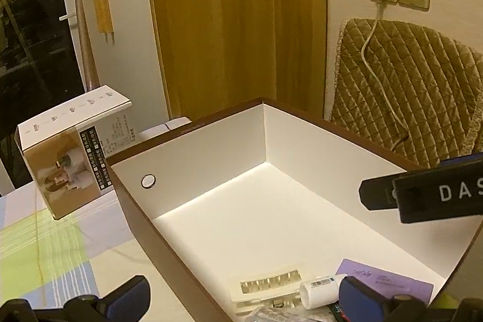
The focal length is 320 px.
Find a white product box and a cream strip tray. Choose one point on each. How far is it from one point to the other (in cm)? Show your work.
White product box: pixel (71, 160), depth ≈ 42.9 cm
Cream strip tray: pixel (270, 285), depth ≈ 31.7 cm
Gap in the image plane ≈ 32.0 cm
Depth gap = 42.9 - 31.7 = 11.2 cm
Total distance = √(gap in the image plane² + depth gap²) = √(32.0² + 11.2²) = 33.9 cm
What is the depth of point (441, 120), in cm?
60.5
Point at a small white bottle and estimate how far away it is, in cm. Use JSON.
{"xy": [320, 292], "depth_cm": 29.0}
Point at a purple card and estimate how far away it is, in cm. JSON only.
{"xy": [386, 281], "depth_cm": 31.4}
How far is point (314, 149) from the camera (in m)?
0.42
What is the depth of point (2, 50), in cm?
116.5
